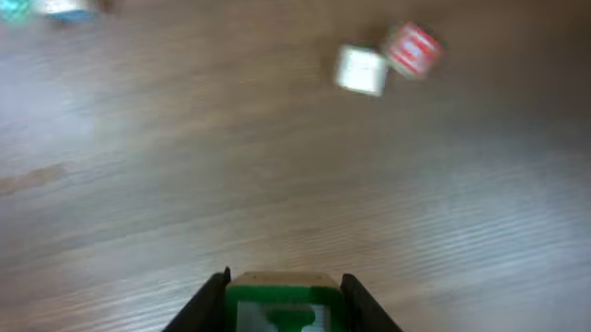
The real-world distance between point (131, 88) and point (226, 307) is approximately 28 cm.
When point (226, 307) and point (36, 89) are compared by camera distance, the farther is point (36, 89).
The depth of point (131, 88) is 30 cm.
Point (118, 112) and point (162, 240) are 14 cm apart.
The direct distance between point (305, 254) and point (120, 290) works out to 21 cm.
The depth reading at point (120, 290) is 35 cm.
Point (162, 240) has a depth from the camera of 34 cm.
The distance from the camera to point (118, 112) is 31 cm.
